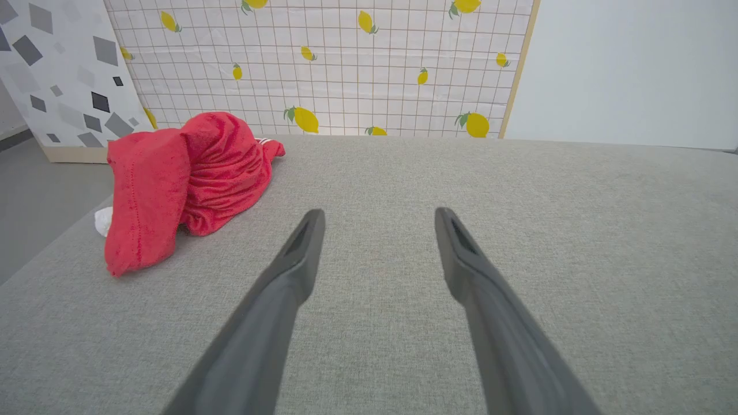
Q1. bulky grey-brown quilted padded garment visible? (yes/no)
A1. no

Q2. please estimate depth for the garment
Tell me briefly.
A2. Its depth is about 8.9 inches.

